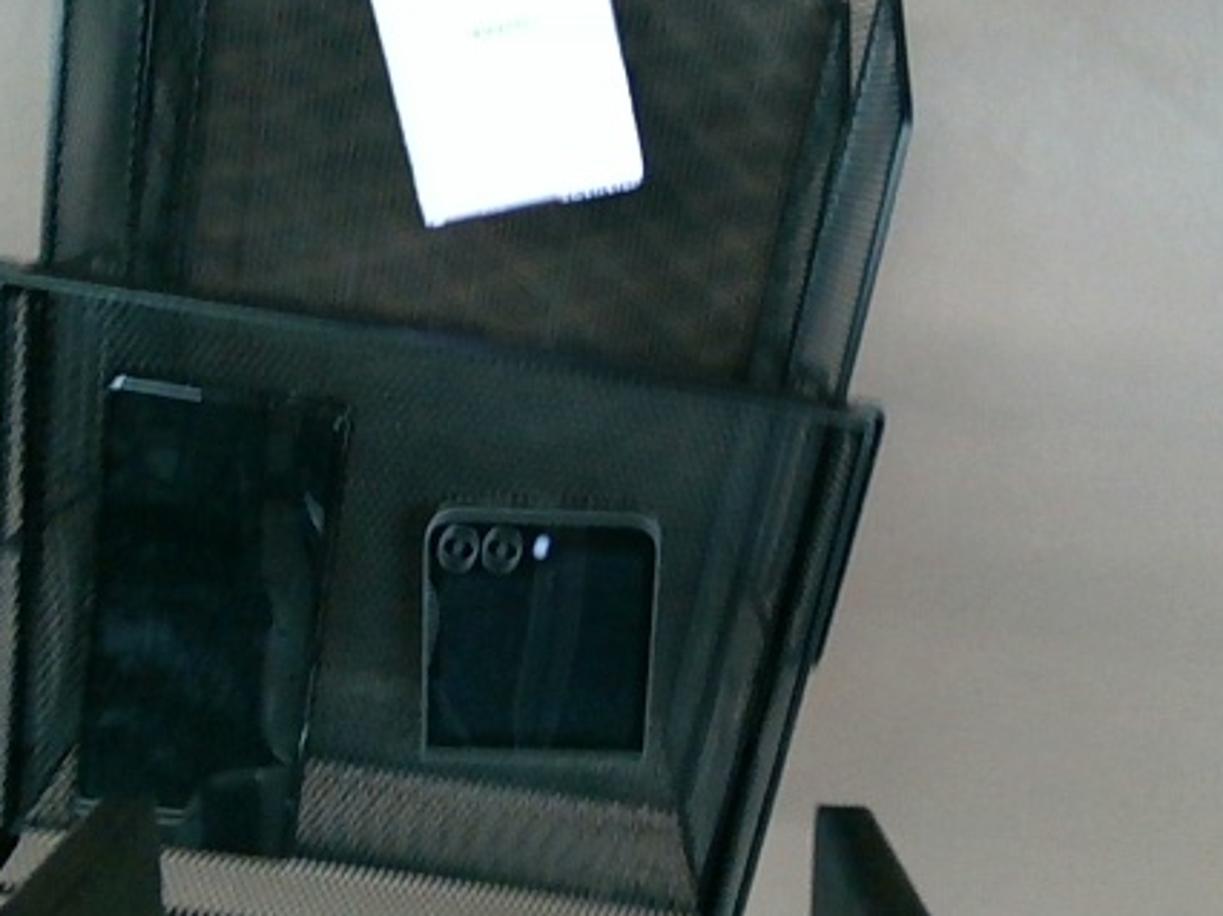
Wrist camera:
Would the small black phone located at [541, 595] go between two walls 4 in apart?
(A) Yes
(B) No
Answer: (A) Yes
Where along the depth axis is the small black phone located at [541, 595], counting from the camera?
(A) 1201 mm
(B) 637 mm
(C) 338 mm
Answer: (C) 338 mm
